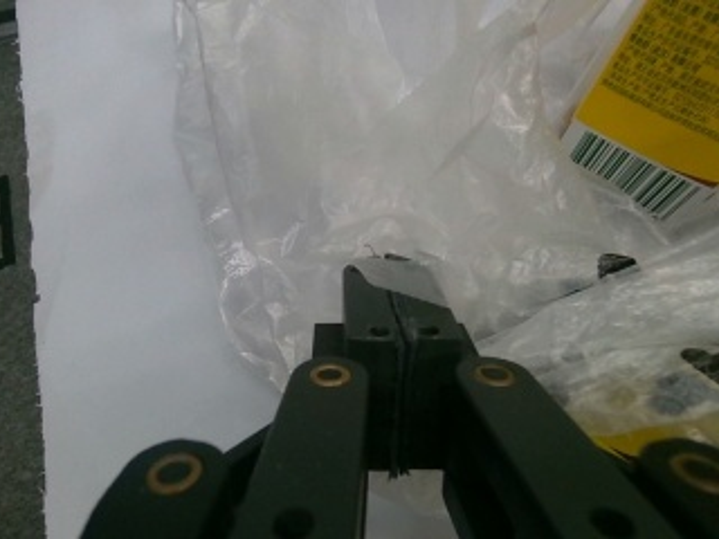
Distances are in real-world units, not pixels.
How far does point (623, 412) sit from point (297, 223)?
3.22 inches

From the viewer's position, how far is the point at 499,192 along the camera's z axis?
0.405 ft

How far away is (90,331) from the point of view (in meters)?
0.127

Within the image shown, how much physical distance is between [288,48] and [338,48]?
0.017 meters

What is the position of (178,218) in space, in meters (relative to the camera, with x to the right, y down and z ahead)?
(-0.054, -0.015, 0.143)

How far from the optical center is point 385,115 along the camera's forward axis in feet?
0.478

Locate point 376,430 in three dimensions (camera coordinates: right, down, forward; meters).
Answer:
(0.003, 0.026, 0.079)

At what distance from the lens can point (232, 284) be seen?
0.396 ft

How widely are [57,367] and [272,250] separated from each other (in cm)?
6.5

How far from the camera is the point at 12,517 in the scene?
25.14 inches

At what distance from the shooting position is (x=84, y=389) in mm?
120

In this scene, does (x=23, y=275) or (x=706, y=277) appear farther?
(x=23, y=275)

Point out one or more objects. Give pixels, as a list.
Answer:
- clear plastic bag [385, 169]

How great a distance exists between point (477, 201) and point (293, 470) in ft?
0.287

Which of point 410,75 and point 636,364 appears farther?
point 410,75

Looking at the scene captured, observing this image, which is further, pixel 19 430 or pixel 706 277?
pixel 19 430

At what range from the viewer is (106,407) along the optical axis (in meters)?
0.119

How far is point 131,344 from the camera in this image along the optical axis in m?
0.126
